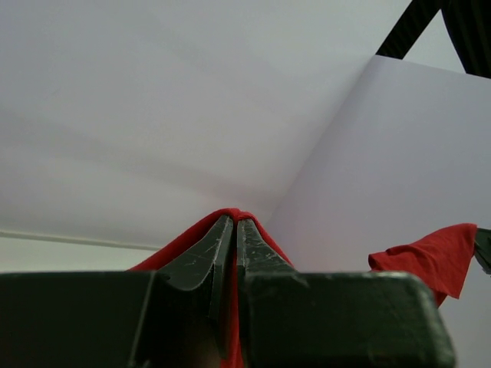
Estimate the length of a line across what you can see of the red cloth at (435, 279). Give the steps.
True span ≈ 8.3 cm
Edges: (421, 240), (443, 301)
Apparent span = sqrt((443 - 421)^2 + (301 - 240)^2) = 65 px
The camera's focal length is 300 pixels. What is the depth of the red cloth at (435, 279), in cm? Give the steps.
Distance = focal length * true span / apparent span = 300 * 8.3 / 65 = 38.3 cm
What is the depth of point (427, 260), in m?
0.394
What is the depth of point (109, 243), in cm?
88.4
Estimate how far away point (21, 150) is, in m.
0.650
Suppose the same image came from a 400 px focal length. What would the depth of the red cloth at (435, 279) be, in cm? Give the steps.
Distance = focal length * true span / apparent span = 400 * 8.3 / 65 = 51.1 cm
